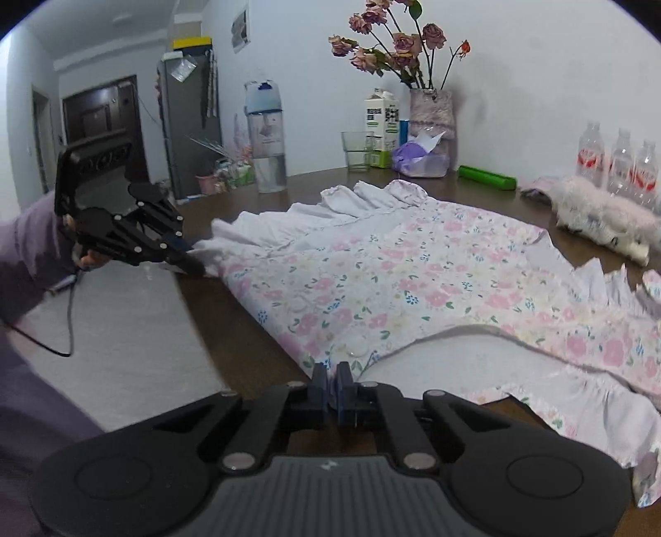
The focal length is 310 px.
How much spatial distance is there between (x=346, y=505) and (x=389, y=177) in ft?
2.382

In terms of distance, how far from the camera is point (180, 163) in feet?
8.408

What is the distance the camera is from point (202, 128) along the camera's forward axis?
2502 millimetres

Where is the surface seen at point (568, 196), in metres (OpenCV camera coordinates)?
(0.370, -0.156, 0.356)

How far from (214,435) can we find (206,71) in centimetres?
335.9

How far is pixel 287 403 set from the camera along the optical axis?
86mm

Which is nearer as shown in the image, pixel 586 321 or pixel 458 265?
pixel 586 321

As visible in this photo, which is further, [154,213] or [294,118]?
[294,118]

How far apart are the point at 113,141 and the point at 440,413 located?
367 mm

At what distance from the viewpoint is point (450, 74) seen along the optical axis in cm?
70.0

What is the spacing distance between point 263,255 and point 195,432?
27.4 cm

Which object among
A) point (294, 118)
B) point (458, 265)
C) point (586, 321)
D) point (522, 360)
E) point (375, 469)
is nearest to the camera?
point (375, 469)

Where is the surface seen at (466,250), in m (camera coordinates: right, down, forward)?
(0.146, -0.050, 0.309)

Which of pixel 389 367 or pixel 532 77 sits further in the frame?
pixel 532 77

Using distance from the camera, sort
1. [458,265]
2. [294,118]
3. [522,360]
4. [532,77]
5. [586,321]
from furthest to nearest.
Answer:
[294,118] > [532,77] > [458,265] > [586,321] > [522,360]

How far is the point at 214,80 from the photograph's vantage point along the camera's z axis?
2.286 m

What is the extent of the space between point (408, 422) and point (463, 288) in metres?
0.178

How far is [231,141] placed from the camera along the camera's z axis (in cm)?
236.1

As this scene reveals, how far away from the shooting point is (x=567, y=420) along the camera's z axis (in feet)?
0.429

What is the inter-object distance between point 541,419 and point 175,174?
10.656 ft

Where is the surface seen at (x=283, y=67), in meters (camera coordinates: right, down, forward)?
(-0.283, -1.315, 1.386)

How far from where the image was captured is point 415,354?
0.178 metres

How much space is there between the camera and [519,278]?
0.241 meters
